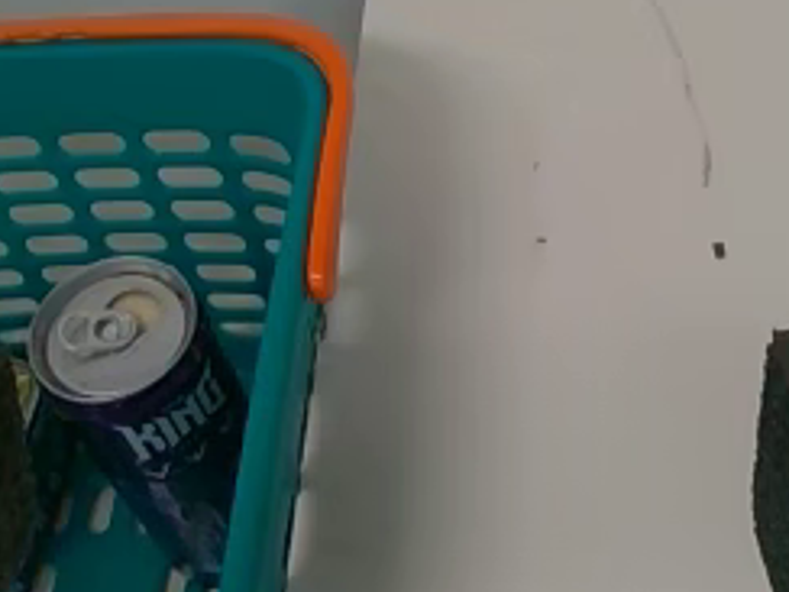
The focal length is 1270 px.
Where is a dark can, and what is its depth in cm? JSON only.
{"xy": [127, 360], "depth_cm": 39.5}
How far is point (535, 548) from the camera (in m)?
0.358
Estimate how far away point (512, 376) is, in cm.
39.1
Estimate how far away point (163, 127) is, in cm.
46.8
